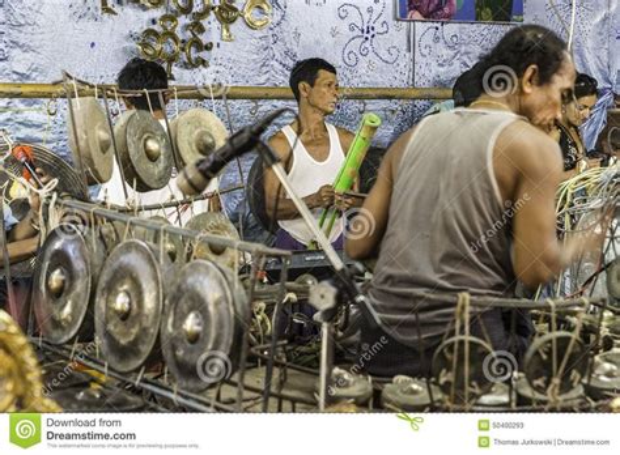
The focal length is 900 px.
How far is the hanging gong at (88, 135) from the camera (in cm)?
313.7
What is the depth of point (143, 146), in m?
3.350
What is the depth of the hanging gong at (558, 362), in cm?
200.4
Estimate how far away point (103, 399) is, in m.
2.447
